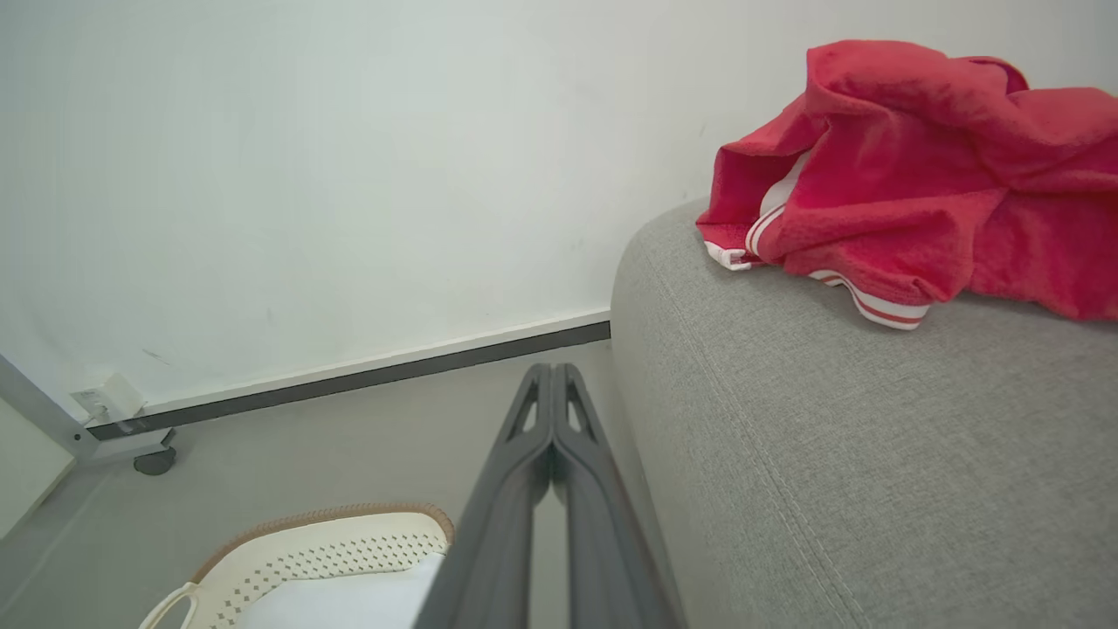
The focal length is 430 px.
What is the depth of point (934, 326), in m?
0.217
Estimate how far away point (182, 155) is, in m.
0.595
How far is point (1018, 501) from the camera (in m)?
0.151
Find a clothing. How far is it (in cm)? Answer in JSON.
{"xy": [900, 175], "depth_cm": 22.6}
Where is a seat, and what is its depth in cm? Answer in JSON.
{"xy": [830, 420], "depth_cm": 20.9}
